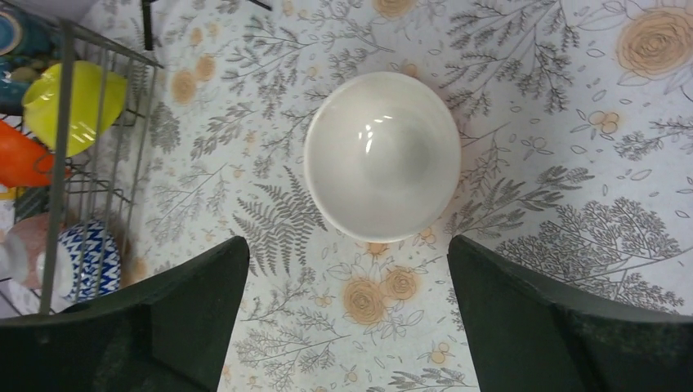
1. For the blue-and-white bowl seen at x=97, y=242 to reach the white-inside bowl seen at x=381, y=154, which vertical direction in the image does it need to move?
Up.
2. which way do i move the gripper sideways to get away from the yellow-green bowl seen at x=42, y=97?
Right.
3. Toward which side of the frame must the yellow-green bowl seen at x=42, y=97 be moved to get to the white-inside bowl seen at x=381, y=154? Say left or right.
Right.
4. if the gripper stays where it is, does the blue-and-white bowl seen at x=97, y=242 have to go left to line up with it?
No.
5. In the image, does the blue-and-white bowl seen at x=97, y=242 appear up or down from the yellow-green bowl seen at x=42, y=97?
Down.
